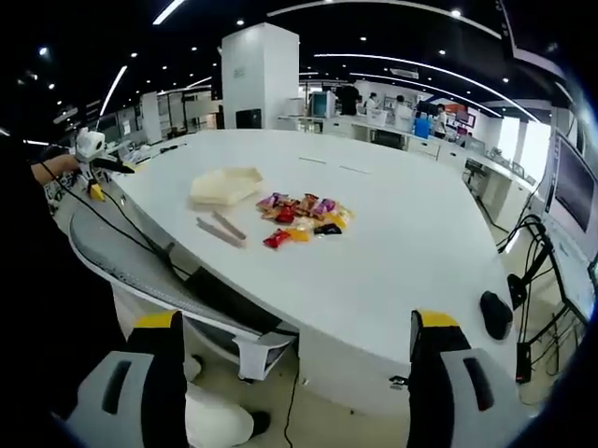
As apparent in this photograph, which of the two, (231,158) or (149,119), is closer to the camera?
(231,158)

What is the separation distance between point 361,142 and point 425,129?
1545 millimetres

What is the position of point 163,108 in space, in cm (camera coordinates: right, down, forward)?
(-460.6, -407.8, 473.6)

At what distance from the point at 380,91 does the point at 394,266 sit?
7.50 m

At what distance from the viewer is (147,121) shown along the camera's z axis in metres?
4.45

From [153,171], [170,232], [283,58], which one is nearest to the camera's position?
[170,232]

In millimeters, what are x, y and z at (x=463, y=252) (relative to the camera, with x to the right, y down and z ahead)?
(358, 55, 307)

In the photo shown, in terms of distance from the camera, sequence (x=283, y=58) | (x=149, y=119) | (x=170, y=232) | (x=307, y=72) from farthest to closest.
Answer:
(x=307, y=72)
(x=149, y=119)
(x=283, y=58)
(x=170, y=232)

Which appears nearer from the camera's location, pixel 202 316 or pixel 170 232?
pixel 202 316

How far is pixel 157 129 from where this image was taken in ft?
16.03

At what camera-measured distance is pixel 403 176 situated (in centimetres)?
63.4

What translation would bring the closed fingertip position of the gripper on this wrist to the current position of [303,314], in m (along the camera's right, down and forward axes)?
(-0.003, 0.055, 0.105)

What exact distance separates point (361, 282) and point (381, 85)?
760.0cm

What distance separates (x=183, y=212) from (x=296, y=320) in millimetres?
378

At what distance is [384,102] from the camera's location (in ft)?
17.69

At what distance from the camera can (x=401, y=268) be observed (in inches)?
11.37

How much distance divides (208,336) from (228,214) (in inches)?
13.42

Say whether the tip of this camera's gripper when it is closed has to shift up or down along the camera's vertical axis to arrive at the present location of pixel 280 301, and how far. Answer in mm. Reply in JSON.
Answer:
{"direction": "down", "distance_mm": 43}

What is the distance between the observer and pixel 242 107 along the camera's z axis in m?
2.91

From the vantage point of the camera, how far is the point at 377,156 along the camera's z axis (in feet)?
2.77

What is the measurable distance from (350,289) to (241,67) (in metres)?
3.71

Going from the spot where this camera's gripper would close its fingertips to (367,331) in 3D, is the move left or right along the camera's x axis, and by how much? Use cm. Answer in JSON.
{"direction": "right", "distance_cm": 7.6}

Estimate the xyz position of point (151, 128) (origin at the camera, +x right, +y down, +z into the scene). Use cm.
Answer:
(-487.1, -331.7, 470.1)

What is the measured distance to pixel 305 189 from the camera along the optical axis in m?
0.52

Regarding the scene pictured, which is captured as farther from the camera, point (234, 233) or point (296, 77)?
point (296, 77)

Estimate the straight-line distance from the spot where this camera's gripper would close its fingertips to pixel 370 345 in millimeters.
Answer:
131

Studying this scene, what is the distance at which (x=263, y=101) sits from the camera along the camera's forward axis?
2667mm
